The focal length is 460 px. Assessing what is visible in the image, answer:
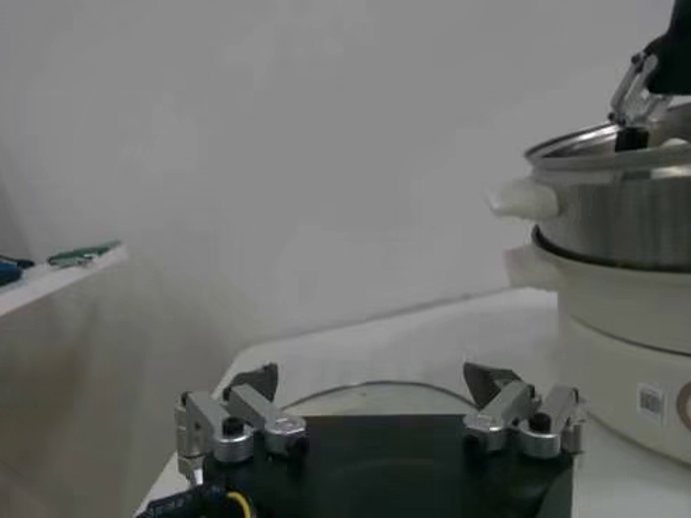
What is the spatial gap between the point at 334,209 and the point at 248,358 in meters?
0.257

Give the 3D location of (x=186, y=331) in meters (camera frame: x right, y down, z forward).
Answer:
(-0.267, 0.121, 0.773)

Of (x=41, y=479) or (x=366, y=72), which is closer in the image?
(x=366, y=72)

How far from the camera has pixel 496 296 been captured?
678 mm

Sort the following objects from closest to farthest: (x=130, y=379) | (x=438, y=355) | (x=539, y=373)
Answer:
(x=539, y=373) → (x=438, y=355) → (x=130, y=379)

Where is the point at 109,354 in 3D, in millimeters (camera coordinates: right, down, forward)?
(-412, 165, 801)

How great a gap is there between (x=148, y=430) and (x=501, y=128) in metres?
0.775

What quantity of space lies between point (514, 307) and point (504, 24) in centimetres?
37.7

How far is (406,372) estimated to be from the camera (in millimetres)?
532

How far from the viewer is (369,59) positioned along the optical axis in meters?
0.643

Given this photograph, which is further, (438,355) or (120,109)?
(120,109)

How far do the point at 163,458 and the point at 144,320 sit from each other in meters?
0.266

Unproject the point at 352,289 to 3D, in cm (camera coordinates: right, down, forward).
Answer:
(1.1, 4.7, 72.2)

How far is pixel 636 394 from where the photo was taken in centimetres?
31.5

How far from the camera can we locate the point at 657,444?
0.311m

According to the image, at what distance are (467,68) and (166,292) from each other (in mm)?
573

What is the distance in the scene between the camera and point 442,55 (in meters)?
0.630

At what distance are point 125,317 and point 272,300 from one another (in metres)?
0.261

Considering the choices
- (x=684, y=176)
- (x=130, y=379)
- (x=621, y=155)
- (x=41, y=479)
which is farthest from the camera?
(x=41, y=479)

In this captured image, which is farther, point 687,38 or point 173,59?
point 173,59

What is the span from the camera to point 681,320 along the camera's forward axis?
0.277 metres

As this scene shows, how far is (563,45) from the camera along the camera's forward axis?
0.608 metres

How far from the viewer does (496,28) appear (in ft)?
2.014
